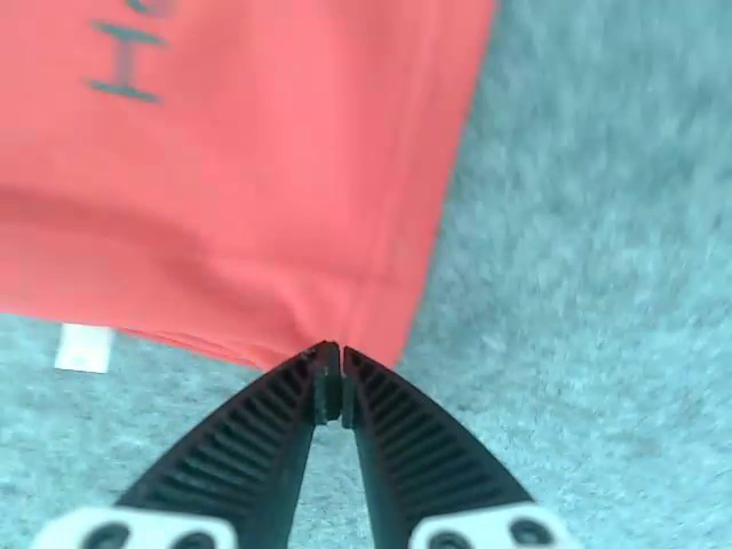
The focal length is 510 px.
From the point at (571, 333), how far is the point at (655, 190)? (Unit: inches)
Estimated: 2.0 in.

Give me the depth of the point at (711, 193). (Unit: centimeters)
The point at (711, 193) sits about 14.9 cm away.

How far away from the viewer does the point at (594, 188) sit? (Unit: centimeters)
I'd estimate 14.9 cm.

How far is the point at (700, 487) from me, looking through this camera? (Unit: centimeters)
About 20.1 cm.

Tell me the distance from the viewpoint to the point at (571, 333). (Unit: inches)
About 6.7 in from the camera.

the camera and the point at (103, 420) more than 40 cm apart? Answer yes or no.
No.

